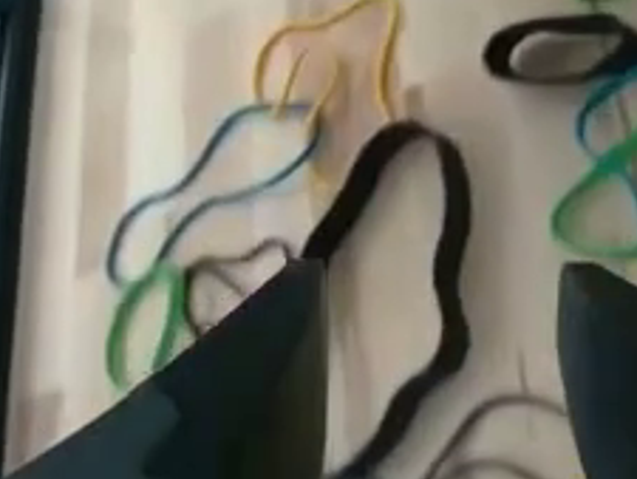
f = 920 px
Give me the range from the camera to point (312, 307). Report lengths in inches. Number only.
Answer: 3.7
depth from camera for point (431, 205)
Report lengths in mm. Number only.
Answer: 348
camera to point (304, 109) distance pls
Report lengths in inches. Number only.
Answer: 16.1
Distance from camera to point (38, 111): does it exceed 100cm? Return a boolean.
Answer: False
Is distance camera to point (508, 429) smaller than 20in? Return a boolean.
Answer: True
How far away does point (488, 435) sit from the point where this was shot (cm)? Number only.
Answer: 30.9
